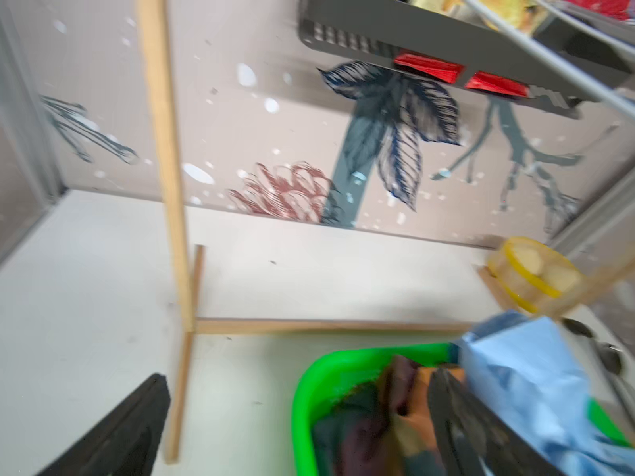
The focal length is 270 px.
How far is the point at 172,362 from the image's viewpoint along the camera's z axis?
0.327m

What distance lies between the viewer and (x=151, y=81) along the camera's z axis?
157 mm

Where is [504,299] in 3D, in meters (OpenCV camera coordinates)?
(0.381, 0.118, 0.591)

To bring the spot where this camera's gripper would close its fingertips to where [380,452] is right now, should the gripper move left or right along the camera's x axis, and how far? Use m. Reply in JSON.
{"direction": "right", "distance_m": 0.061}

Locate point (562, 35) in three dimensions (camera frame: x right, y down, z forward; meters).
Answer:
(0.349, -0.272, 0.412)

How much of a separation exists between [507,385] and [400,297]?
0.818 ft

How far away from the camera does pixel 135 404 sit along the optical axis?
74 millimetres

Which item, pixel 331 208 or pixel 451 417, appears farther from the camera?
pixel 331 208

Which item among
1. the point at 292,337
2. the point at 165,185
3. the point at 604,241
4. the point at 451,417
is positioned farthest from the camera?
the point at 604,241

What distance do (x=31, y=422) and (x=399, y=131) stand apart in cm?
66.0

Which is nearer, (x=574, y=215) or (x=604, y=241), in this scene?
(x=604, y=241)

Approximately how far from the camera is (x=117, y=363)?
307mm

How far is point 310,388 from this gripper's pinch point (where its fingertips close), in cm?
20.0

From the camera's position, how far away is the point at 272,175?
1.844 ft

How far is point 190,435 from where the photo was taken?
285mm

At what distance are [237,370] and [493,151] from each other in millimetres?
646

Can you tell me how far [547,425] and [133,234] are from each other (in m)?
0.577

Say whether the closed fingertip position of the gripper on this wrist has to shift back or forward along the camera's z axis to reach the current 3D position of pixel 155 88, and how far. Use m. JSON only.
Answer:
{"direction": "forward", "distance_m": 0.064}

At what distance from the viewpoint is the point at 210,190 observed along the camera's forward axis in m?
0.555

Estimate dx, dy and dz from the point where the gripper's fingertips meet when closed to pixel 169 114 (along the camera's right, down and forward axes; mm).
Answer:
(-92, -127, 77)

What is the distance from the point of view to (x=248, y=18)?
39.1 centimetres

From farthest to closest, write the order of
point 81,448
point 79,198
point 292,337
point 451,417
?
point 79,198 > point 292,337 > point 451,417 > point 81,448

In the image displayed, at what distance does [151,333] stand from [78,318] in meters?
0.095

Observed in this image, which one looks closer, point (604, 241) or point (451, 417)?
point (451, 417)

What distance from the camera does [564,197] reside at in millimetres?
725

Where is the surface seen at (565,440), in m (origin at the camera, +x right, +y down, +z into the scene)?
(0.216, 0.167, 0.259)

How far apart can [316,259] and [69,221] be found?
0.438 m
